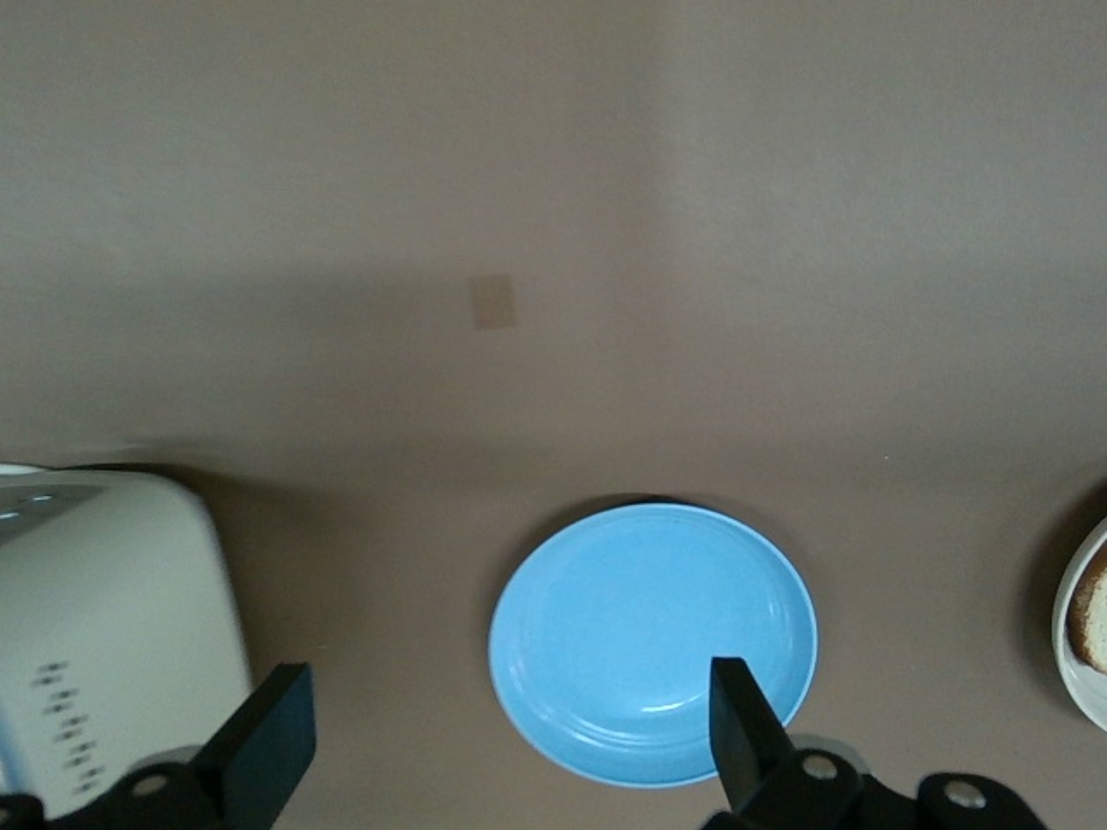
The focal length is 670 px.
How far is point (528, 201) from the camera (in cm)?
36.1
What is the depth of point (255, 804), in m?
0.120
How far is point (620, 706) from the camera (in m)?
0.435
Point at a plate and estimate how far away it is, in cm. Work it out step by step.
Pixel: (613, 621)
Edge pixels: (522, 734), (777, 551)
Span in pixels = √((777 - 522)² + (734 - 551)²) = 314 px
Actual span ≈ 19.6 cm
Distance from the camera = focal length · actual span / span in pixels = 670 · 19.6 / 314 = 41.8 cm
